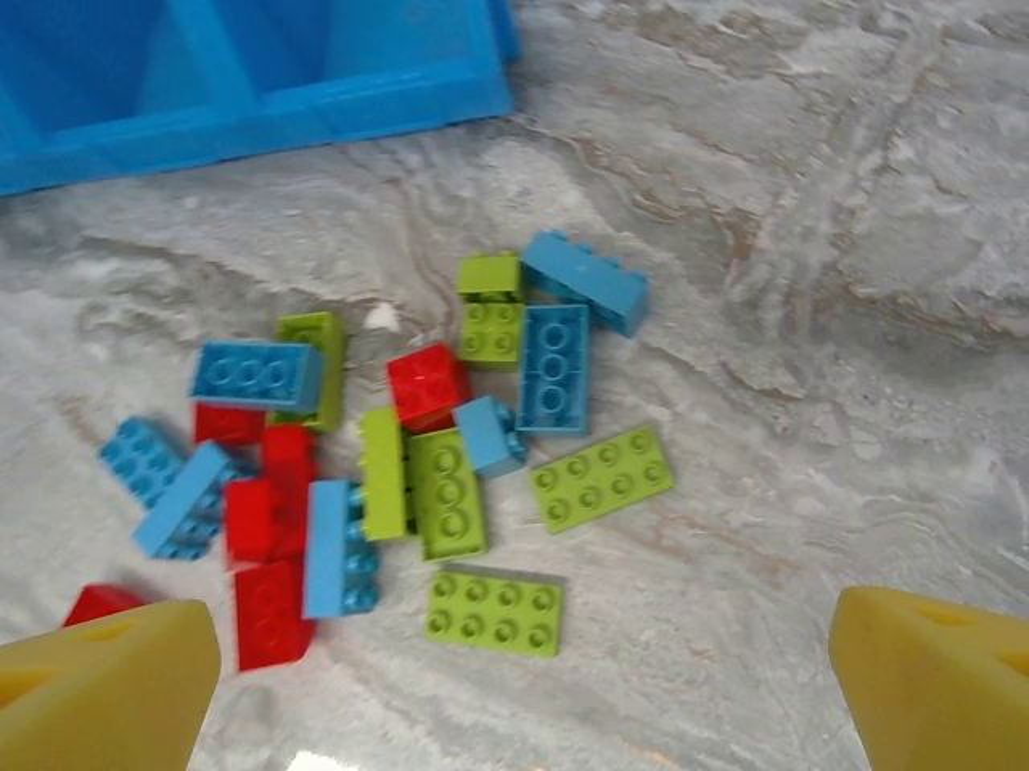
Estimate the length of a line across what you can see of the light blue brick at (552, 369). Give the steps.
Physical size ≈ 3.4 cm
Edge pixels: (522, 368), (588, 371)
Size in pixels = √((588 - 522)² + (371 - 368)²) = 66 px
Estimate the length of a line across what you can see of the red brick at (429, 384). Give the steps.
Physical size ≈ 4.0 cm
Edge pixels: (419, 350), (442, 427)
Size in pixels = √((442 - 419)² + (427 - 350)²) = 80 px
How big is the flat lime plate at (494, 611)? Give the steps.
Physical size ≈ 6.2 cm
Edge pixels: (429, 605), (559, 621)
Size in pixels = √((559 - 429)² + (621 - 605)²) = 131 px
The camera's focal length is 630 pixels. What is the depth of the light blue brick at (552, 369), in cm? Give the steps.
Distance = focal length × physical size / size in pixels = 630 × 3.4 / 66 = 32.5 cm
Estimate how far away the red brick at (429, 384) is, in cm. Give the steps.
Distance = focal length × physical size / size in pixels = 630 × 4.0 / 80 = 31.5 cm
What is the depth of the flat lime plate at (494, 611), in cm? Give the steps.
Distance = focal length × physical size / size in pixels = 630 × 6.2 / 131 = 29.8 cm
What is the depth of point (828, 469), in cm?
28.4
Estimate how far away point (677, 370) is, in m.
0.313
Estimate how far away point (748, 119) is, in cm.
34.3
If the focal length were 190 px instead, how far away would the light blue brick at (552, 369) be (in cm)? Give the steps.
Distance = focal length × physical size / size in pixels = 190 × 3.4 / 66 = 9.8 cm
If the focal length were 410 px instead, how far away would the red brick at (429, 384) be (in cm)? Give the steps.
Distance = focal length × physical size / size in pixels = 410 × 4.0 / 80 = 20.5 cm
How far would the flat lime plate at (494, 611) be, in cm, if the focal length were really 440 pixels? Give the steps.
Distance = focal length × physical size / size in pixels = 440 × 6.2 / 131 = 20.8 cm
